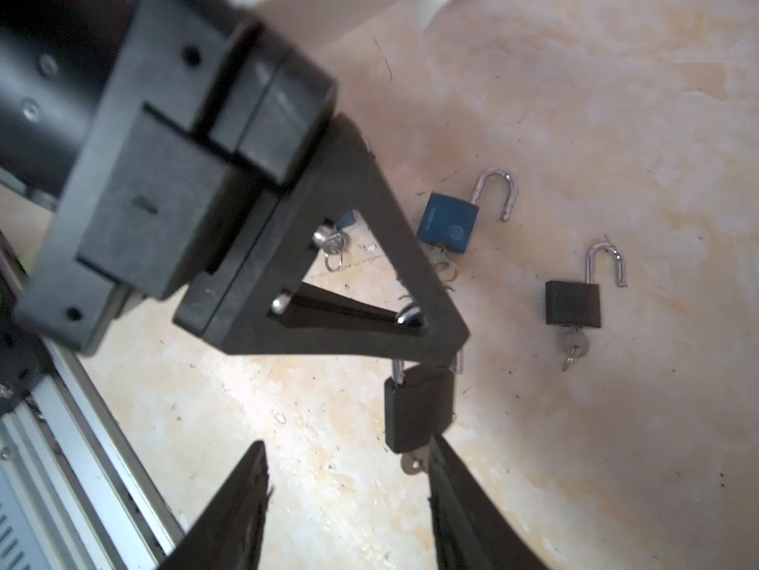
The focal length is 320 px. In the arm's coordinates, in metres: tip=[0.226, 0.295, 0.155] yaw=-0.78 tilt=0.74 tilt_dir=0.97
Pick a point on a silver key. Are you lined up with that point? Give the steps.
Silver key: at (412, 463)
Spot straight below the gripper: (372, 406)
Offset right in the image ≈ 0.020 m
Offset up in the image ≈ 0.003 m
Image right, in the arm's axes = (cos(yaw), sin(yaw)) = (cos(-0.78), sin(-0.78)) = (0.711, -0.703)
Image up, in the arm's axes = (-sin(yaw), cos(yaw)) = (0.703, 0.711)
Move = offset right × image right + offset up × image up = 0.020 × (0.711, -0.703) + 0.003 × (0.703, 0.711) = (0.016, -0.012) m
Goal = tip + move = (0.226, 0.295) + (0.016, -0.012) = (0.242, 0.283) m
Length of the move = √(0.016² + (-0.012)²) = 0.02000 m
Lined up (within 0.02 m)? 0.02000 ≥ 0.02, so no
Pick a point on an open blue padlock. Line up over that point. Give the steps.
Open blue padlock: at (450, 224)
Spot straight below the gripper: (372, 406)
Offset right in the image ≈ 0.062 m
Offset up in the image ≈ 0.121 m
Image right, in the arm's axes = (cos(yaw), sin(yaw)) = (cos(-0.78), sin(-0.78)) = (0.711, -0.703)
Image up, in the arm's axes = (-sin(yaw), cos(yaw)) = (0.703, 0.711)
Move = offset right × image right + offset up × image up = 0.062 × (0.711, -0.703) + 0.121 × (0.703, 0.711) = (0.129, 0.042) m
Goal = tip + move = (0.226, 0.295) + (0.129, 0.042) = (0.355, 0.337) m
Length of the move = √(0.129² + 0.042²) = 0.136 m
Lined up before the move (within 0.02 m)? 0.136 ≥ 0.02, so no
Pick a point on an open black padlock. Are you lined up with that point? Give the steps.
Open black padlock: at (572, 303)
Spot straight below the gripper: (372, 406)
Offset right in the image ≈ 0.137 m
Offset up in the image ≈ 0.064 m
Image right, in the arm's axes = (cos(yaw), sin(yaw)) = (cos(-0.78), sin(-0.78)) = (0.711, -0.703)
Image up, in the arm's axes = (-sin(yaw), cos(yaw)) = (0.703, 0.711)
Move = offset right × image right + offset up × image up = 0.137 × (0.711, -0.703) + 0.064 × (0.703, 0.711) = (0.142, -0.051) m
Goal = tip + move = (0.226, 0.295) + (0.142, -0.051) = (0.368, 0.244) m
Length of the move = √(0.142² + (-0.051)²) = 0.151 m
Lined up (within 0.02 m)? 0.151 ≥ 0.02, so no
